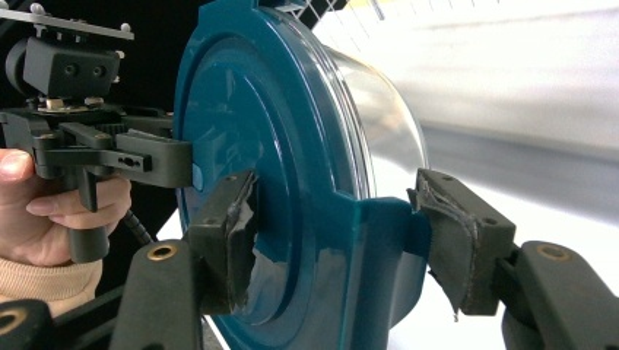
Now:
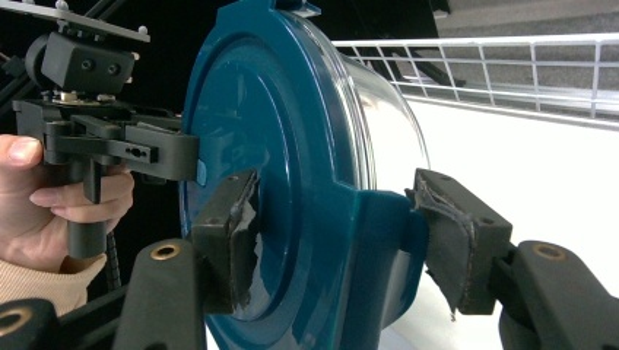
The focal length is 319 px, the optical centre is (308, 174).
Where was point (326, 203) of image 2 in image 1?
on the gripper
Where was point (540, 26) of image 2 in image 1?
out of view
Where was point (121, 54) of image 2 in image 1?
moved
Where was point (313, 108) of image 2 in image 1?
moved
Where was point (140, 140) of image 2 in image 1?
moved
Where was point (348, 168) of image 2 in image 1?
moved
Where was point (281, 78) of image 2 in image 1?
moved
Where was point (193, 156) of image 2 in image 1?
moved
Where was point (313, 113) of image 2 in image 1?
moved
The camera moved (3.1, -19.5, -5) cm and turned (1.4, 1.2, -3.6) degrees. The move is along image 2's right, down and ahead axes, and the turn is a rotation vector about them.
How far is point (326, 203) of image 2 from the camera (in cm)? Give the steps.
Match in image 1: it moves with the camera, so can't triangulate
Estimated depth ≈ 7.5 cm
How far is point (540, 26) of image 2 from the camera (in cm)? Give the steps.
Match in image 1: out of view, so can't triangulate
Estimated depth ≈ 133.9 cm
